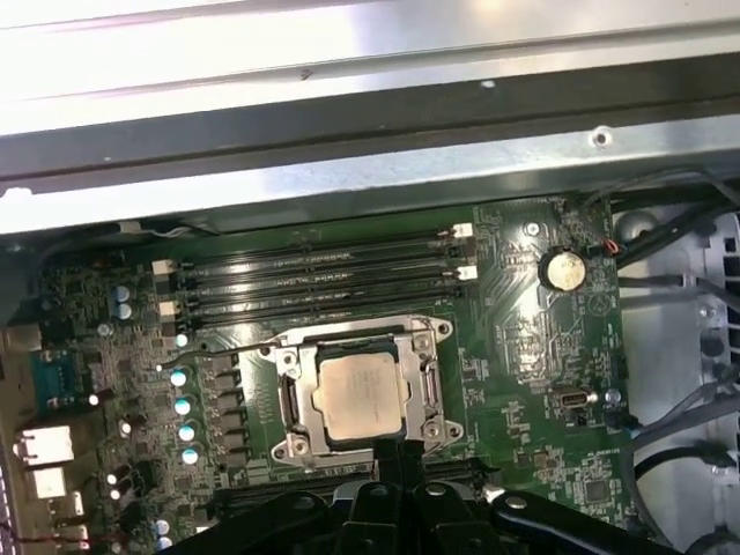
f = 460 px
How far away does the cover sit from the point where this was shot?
0.238 meters
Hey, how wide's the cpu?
0.045 meters
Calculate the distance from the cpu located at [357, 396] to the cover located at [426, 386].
0.036 meters
